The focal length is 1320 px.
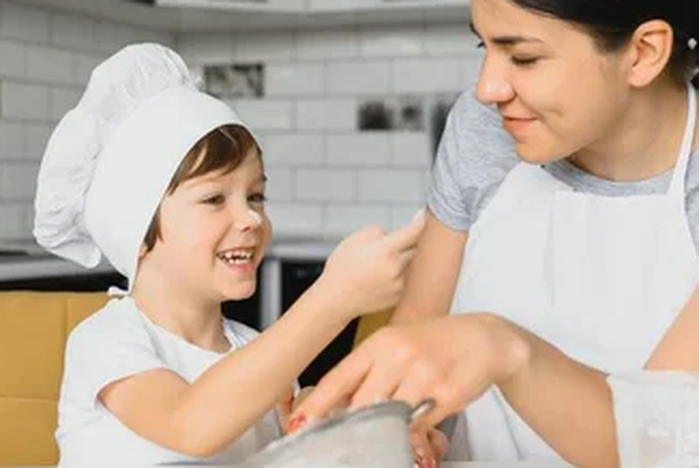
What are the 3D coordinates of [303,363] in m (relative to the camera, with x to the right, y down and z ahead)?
(-0.04, 0.11, 1.13)

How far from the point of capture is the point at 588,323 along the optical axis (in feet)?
5.07

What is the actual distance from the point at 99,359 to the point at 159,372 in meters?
0.08

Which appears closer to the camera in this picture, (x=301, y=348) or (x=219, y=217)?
(x=301, y=348)

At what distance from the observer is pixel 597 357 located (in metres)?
1.53

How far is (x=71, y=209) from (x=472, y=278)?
0.49 meters

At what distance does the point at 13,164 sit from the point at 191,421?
8.59 feet

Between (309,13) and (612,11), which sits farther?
(309,13)

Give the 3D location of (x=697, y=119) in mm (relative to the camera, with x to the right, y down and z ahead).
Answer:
(404, -133, 1521)

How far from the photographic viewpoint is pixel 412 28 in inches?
161

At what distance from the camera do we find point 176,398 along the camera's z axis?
1.22 m

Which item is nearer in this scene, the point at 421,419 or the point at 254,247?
the point at 421,419

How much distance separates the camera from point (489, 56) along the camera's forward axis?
1.42 metres

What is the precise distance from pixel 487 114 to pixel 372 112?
8.20 feet

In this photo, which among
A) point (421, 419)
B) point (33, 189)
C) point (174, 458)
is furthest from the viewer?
point (33, 189)

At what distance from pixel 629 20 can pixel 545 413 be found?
479 millimetres

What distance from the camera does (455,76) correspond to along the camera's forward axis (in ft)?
13.2

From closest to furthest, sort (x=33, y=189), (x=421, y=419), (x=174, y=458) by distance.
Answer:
1. (x=421, y=419)
2. (x=174, y=458)
3. (x=33, y=189)

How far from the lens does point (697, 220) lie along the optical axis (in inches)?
58.0

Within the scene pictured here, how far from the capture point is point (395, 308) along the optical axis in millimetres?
1661

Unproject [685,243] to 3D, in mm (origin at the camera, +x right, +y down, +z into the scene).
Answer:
(376, 11, 1476)

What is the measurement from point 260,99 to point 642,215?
2841mm

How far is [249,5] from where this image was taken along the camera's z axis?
151 inches
